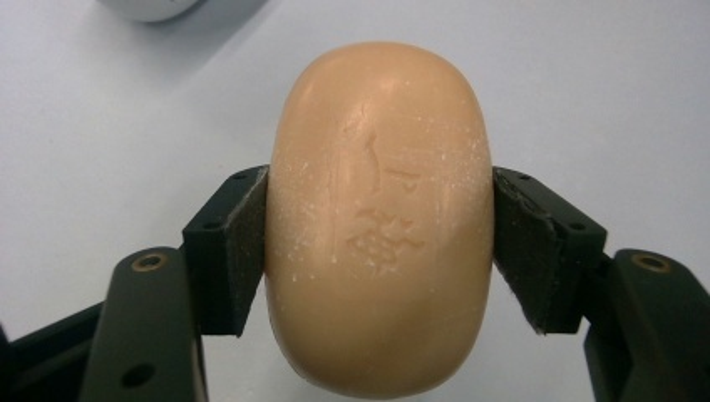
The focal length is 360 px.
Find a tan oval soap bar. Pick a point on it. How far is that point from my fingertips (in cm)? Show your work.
Where the fingertips would meet: pixel (371, 185), depth ≈ 10.8 cm
Tan oval soap bar: pixel (380, 193), depth ≈ 7.7 cm
Ahead = object depth - fingertip depth = 7.7 - 10.8 = -3.1 cm
Right of the fingertips ≈ 0.1 cm
Down from the fingertips ≈ 0.3 cm
Distance = √(ahead² + right² + down²) = √((-3.1)² + 0.1² + 0.3²) = 3.1 cm
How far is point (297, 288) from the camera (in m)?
0.078
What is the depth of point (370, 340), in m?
0.076
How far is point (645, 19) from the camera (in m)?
0.231
